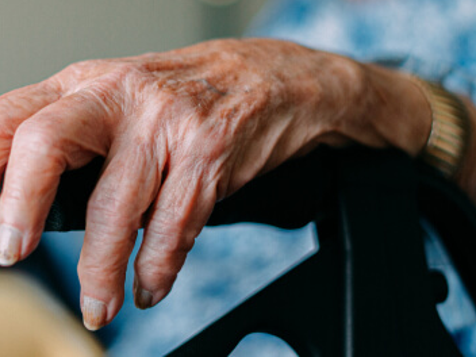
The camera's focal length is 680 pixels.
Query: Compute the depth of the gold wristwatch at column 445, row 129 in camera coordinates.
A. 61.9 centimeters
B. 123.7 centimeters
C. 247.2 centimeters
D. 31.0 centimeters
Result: D. 31.0 centimeters
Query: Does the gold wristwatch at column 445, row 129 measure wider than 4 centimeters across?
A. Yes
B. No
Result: B. No
